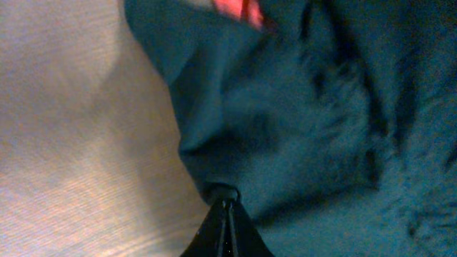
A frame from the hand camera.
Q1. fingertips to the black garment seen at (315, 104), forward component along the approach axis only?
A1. 127 mm forward.

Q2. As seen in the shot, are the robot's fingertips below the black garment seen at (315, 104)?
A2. Yes.

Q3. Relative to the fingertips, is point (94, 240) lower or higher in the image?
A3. Point (94, 240) is lower in the image.

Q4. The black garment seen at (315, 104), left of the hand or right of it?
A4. Right, as far as I can tell.

